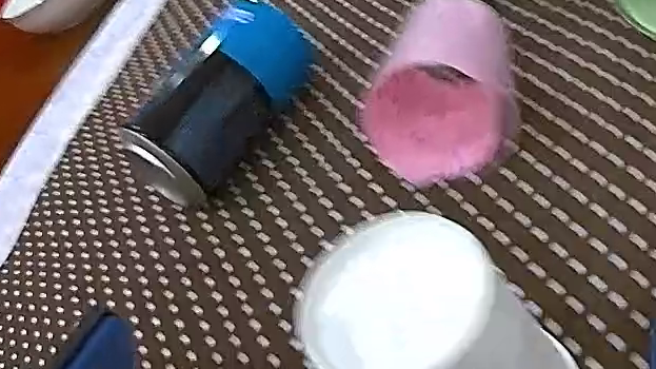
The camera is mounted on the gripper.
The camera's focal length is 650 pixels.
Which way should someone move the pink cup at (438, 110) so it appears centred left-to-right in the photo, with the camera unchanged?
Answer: left
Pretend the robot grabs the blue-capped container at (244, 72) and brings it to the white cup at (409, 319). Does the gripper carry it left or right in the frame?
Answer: right
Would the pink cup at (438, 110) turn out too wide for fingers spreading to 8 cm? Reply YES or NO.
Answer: NO.
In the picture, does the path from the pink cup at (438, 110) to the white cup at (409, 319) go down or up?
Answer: down
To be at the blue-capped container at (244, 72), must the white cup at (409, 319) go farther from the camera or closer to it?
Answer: farther
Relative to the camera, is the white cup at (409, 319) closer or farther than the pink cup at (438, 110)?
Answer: closer
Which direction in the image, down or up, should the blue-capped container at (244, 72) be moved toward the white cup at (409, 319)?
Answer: down
